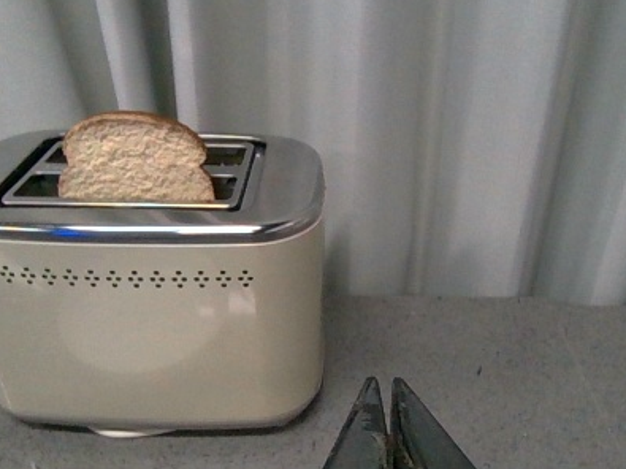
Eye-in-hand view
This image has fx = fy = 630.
1. camera to the spot at x=64, y=173 distance pls
a) 784 millimetres
b) 410 millimetres
c) 214 millimetres
b)
2. camera to the spot at x=603, y=202 distance pls
a) 587 millimetres
b) 390 millimetres
a)
3. camera to the spot at x=398, y=274 distance pls
a) 318 millimetres
b) 649 millimetres
b)
